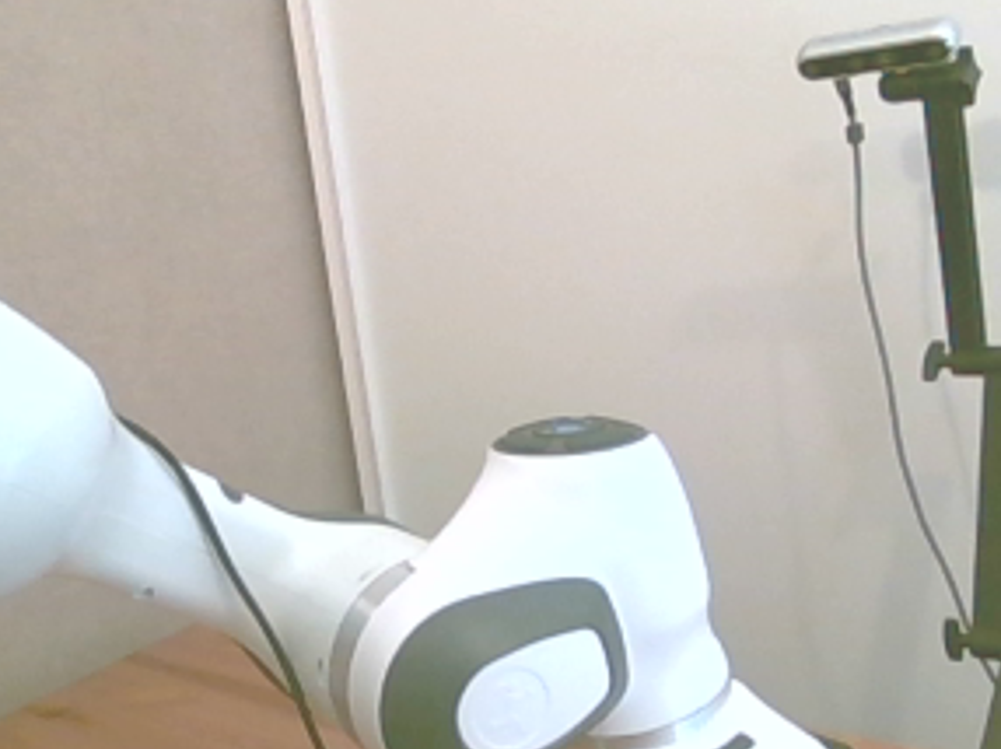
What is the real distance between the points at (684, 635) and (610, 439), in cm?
9.2
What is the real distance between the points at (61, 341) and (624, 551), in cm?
24.2
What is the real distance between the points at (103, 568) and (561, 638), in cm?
19.2
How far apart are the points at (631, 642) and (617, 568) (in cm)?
3.3
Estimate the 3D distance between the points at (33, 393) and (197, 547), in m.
0.17
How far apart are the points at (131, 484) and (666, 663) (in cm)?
23.8
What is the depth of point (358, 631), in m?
0.56
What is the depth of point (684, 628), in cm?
59.1
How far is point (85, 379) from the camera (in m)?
0.47
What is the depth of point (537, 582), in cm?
55.3
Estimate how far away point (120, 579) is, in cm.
58.5
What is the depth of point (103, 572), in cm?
57.7
